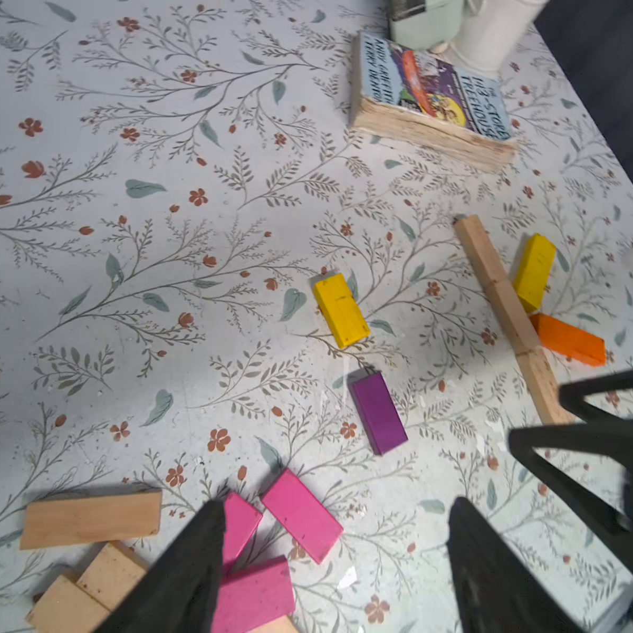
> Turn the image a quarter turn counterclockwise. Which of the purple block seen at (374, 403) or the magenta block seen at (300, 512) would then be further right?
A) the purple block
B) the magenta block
B
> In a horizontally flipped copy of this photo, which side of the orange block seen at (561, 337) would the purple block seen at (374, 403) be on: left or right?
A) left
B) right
B
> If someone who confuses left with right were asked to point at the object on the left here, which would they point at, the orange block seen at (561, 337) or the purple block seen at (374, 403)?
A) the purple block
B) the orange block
B
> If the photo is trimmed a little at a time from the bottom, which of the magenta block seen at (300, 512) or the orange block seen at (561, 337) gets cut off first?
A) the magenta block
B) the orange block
A
